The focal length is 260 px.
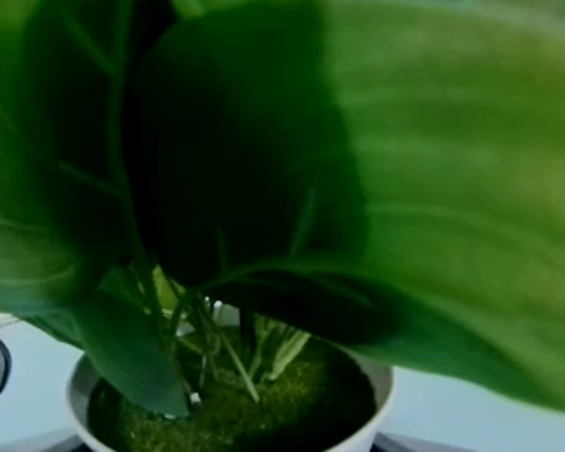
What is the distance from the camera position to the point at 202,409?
8.0 centimetres

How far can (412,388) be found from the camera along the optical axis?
196mm

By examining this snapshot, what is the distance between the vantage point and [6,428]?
0.086 m

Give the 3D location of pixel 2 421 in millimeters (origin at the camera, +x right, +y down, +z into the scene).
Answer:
(-213, 133, 91)

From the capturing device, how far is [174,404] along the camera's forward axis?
0.076 m

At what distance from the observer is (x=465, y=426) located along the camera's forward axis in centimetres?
14.2

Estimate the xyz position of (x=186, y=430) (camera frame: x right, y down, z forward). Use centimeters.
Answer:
(-3.4, 7.5, 7.3)

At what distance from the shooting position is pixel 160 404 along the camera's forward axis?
7.4 centimetres

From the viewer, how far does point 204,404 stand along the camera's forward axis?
0.267ft

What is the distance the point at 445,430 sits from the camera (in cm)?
14.0

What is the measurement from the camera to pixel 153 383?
0.241ft

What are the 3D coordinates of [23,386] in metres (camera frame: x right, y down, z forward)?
(-0.240, 0.133, 0.138)
